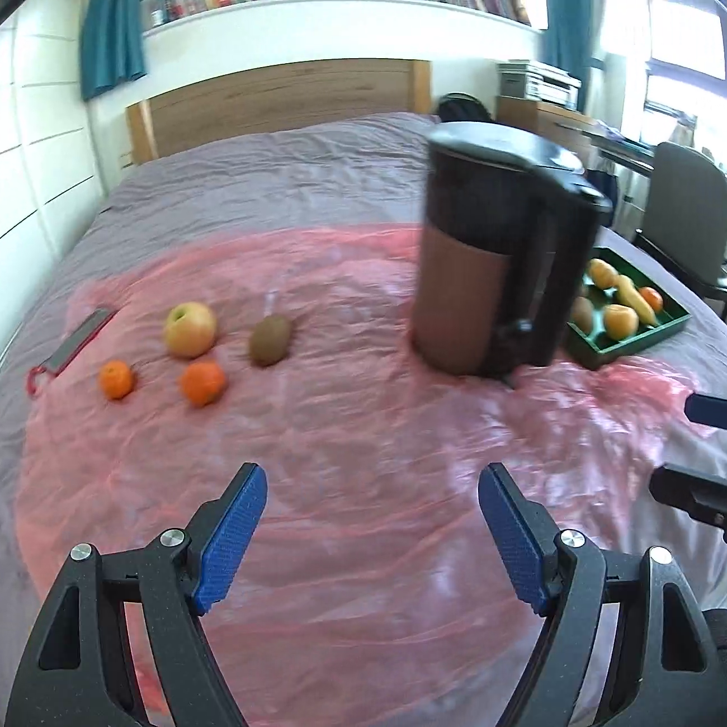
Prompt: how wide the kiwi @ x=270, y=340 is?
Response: Maybe 2.0 in.

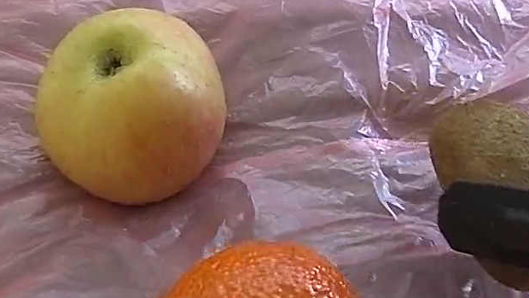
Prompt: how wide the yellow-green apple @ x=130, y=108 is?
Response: Maybe 2.6 in.

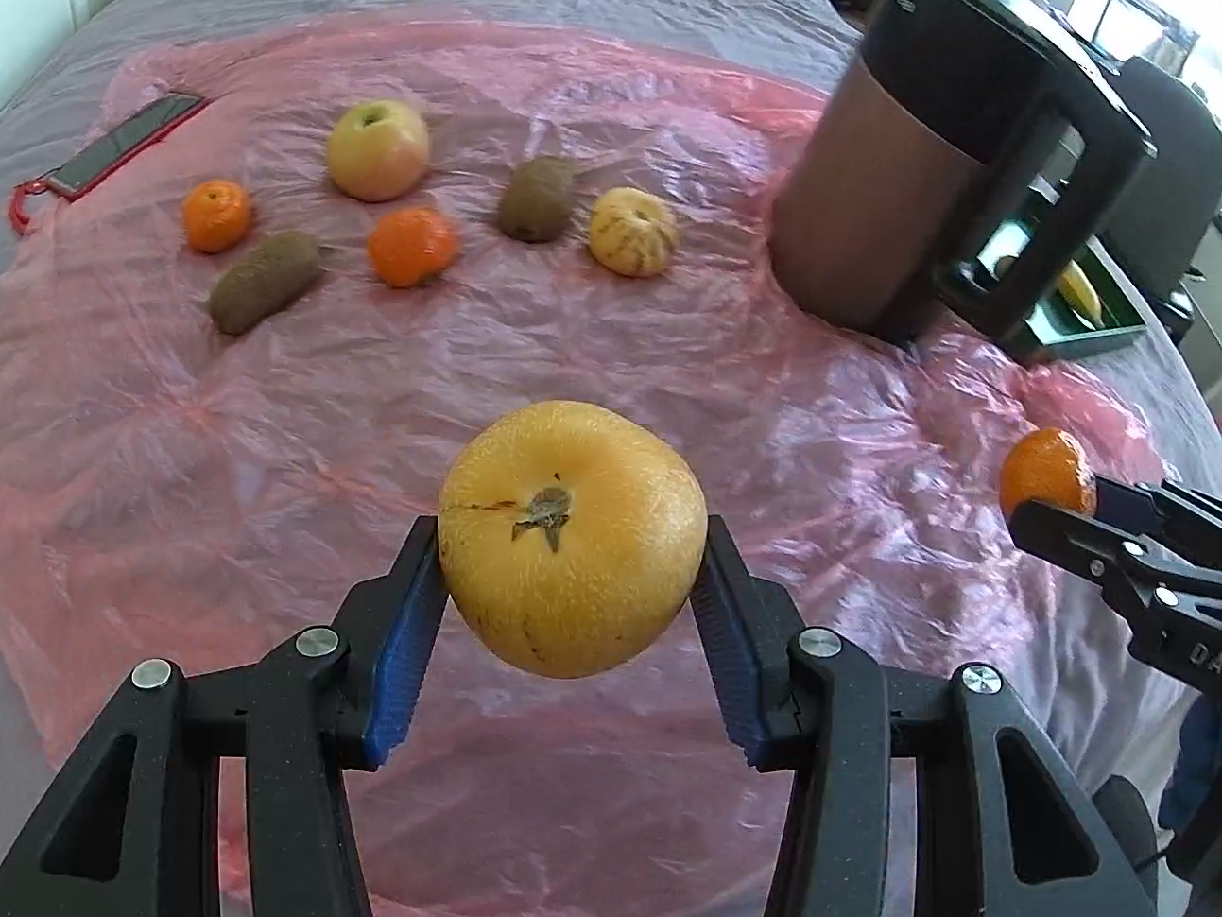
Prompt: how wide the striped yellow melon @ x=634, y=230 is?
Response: Maybe 2.0 in.

